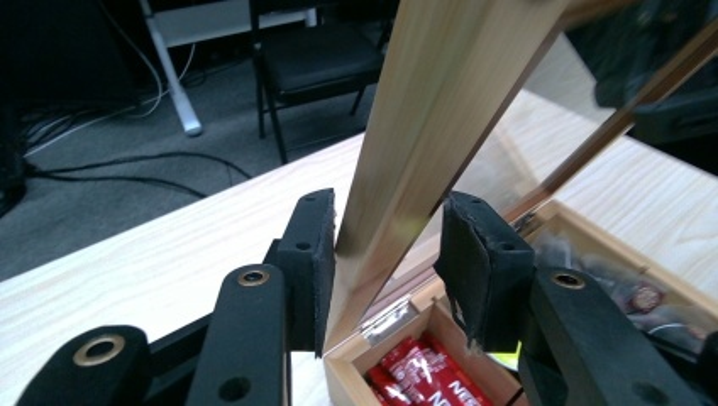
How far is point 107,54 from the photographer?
138.9cm

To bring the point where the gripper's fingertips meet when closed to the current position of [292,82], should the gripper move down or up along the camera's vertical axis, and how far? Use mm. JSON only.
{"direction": "up", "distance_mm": 359}

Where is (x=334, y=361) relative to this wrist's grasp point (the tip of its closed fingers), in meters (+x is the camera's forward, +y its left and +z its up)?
(0.100, 0.024, -0.086)

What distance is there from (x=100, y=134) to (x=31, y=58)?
0.351m

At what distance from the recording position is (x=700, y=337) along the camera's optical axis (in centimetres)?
21.9

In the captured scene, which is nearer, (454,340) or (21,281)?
(454,340)

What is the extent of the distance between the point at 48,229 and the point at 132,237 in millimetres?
1173

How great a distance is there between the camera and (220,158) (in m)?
1.498

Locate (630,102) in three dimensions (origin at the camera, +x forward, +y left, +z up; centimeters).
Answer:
(20.0, -15.0, 5.5)

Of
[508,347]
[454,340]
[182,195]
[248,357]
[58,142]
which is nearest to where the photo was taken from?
[248,357]

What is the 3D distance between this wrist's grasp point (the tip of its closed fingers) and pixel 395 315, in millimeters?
139

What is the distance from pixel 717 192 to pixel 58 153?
2010 millimetres

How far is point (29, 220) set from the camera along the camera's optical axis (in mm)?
1253

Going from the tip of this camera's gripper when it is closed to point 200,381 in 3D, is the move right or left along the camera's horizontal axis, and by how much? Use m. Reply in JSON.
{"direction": "left", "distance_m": 0.031}

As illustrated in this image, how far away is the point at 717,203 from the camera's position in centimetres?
39.9

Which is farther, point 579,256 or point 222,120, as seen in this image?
point 222,120

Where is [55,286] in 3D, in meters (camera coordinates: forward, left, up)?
(0.336, 0.279, -0.078)

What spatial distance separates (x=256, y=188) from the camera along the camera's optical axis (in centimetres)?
42.9

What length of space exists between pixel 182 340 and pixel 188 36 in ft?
6.360

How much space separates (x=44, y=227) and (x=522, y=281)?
1595 millimetres

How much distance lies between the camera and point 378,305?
0.763 ft

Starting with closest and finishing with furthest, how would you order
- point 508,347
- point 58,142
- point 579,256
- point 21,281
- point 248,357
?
1. point 248,357
2. point 508,347
3. point 579,256
4. point 21,281
5. point 58,142

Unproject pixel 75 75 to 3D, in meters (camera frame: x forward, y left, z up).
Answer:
(1.457, 1.130, 0.509)

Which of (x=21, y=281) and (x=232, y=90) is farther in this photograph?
(x=232, y=90)

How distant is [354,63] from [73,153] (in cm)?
126.8

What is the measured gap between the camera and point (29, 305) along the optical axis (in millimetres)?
323

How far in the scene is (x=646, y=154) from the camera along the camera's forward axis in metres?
0.460
